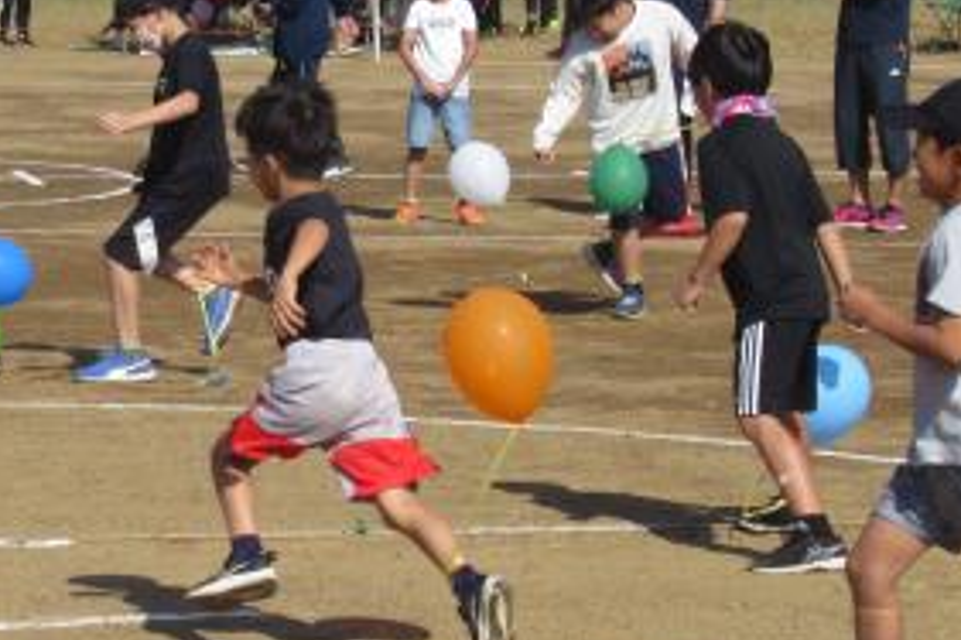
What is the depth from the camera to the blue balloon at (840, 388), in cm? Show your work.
Edge pixels: (841, 343), (828, 447)
Physical size across the view ≈ 33.3 cm
Apparent size = √((841 − 828)² + (447 − 343)²) = 105 px
Focal length ≈ 3640 px
Distance = focal length × physical size ÷ apparent size = 3640 × 33.3 ÷ 105 = 1154.4 cm
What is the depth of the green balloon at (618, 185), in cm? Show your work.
Edge pixels: (617, 145), (617, 217)
Physical size across the view ≈ 32.5 cm
Apparent size = 217 − 145 = 72 px
Distance = focal length × physical size ÷ apparent size = 3640 × 32.5 ÷ 72 = 1643.1 cm
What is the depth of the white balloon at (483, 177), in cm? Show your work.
Edge pixels: (479, 139), (479, 208)
Physical size across the view ≈ 33.4 cm
Apparent size = 208 − 139 = 69 px
Distance = focal length × physical size ÷ apparent size = 3640 × 33.4 ÷ 69 = 1762.0 cm
